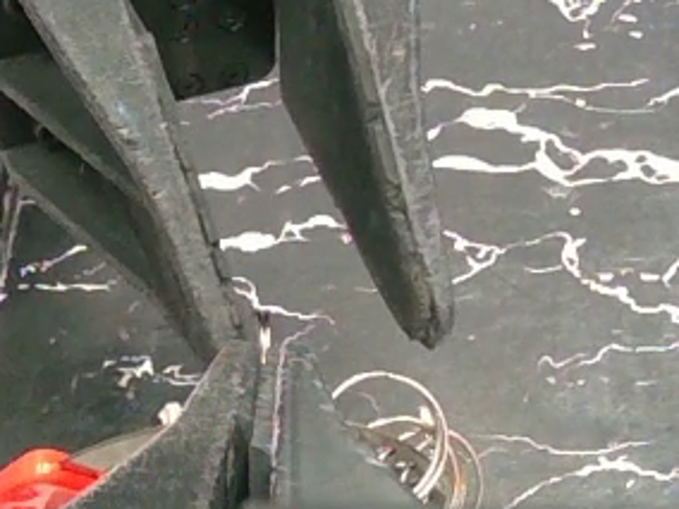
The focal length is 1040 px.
Any idea how far the surface at column 582, row 438 is from the surface at column 441, row 393? Answer: Roughly 4.5 cm.
what depth is the surface at column 374, row 120 at Answer: Roughly 16.6 cm.
i need the depth for the surface at column 240, row 280 Answer: Depth: 36.5 cm.
Say how far the surface at column 211, row 335 is from the surface at column 240, row 280. Answer: 20.6 cm or so.
What is the distance between the camera and the surface at column 211, row 335? Answer: Maybe 15.9 cm.
Could you estimate how far the surface at column 206, row 163 is from the camera? Answer: About 40.4 cm.
Nearer to camera: the surface at column 565, row 209, or the surface at column 441, row 393? Answer: The closer one is the surface at column 441, row 393.
Check whether the distance from the camera to the surface at column 582, row 438 is below 60 cm. Reply YES or NO. Answer: YES
